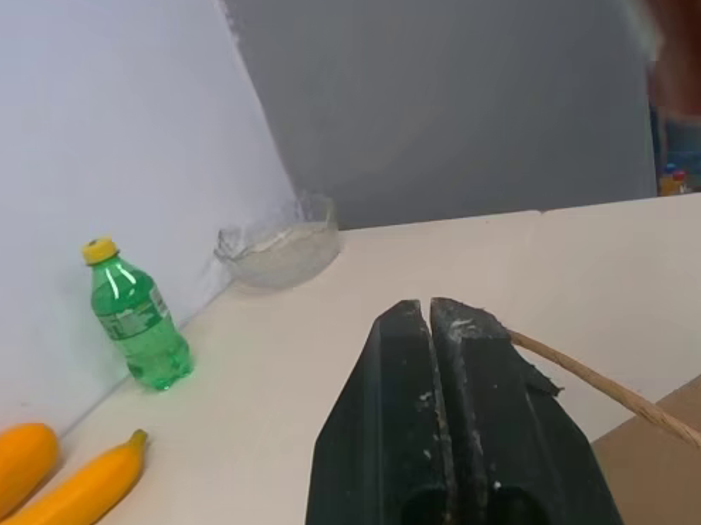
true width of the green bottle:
6.0 centimeters
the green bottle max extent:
16.3 centimeters
